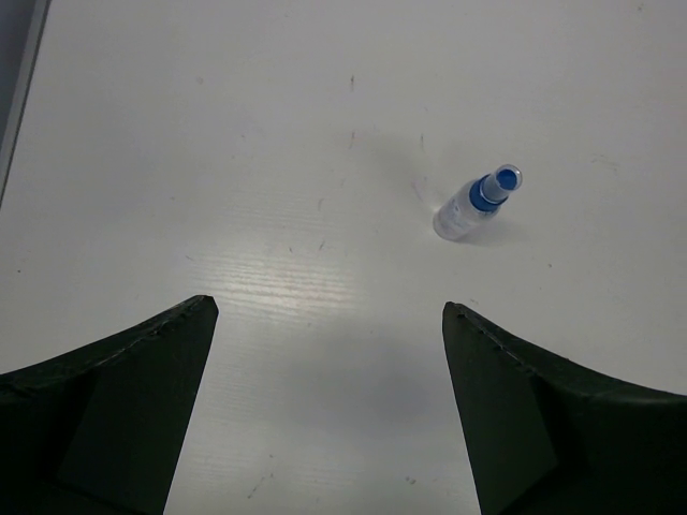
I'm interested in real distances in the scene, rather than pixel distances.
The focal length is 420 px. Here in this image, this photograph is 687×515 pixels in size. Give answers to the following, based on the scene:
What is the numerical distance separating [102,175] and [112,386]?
0.353m

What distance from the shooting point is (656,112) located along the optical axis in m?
0.400

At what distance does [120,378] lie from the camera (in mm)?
89

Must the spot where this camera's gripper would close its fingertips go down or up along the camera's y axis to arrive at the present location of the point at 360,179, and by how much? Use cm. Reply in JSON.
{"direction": "up", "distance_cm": 9.1}

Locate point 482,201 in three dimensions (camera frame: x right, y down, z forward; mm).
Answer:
(92, -40, 280)

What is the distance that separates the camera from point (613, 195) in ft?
1.271

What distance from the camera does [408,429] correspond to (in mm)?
355

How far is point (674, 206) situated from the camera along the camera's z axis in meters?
0.387

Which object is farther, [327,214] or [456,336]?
[327,214]

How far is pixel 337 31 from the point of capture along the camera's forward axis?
15.87 inches

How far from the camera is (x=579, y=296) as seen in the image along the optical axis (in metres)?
0.374

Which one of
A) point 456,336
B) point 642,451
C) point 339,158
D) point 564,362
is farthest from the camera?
point 339,158

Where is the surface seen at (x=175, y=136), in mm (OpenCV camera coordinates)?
(-154, -114, 385)

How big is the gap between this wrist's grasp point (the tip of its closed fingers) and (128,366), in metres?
0.071

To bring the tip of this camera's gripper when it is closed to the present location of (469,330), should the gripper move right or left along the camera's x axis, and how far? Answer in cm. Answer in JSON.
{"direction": "right", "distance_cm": 4.1}

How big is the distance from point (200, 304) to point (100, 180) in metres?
0.307

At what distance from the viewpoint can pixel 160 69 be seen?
1.289 ft

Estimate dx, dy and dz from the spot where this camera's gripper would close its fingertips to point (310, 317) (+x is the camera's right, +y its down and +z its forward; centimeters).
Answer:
(-2.2, 3.2, 21.7)

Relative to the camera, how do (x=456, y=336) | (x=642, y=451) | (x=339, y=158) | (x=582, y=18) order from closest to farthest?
(x=642, y=451), (x=456, y=336), (x=339, y=158), (x=582, y=18)

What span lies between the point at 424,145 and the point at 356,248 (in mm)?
116

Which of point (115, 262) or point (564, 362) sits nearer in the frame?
point (564, 362)

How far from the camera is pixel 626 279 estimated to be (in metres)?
0.377

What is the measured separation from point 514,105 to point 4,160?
1.571ft

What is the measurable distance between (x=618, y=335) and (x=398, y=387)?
20.2 centimetres

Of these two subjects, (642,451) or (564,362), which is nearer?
(642,451)

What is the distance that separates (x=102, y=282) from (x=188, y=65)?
0.705ft

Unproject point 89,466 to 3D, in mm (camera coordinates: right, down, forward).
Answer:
(-48, 39, 79)
